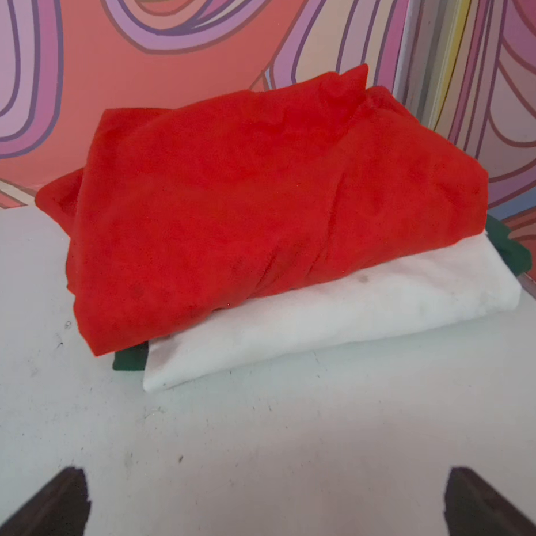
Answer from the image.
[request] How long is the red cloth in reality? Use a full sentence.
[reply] Physically, the red cloth is about 0.227 m in length.
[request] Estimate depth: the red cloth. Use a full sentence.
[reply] The picture puts the red cloth at a depth of 0.221 m.
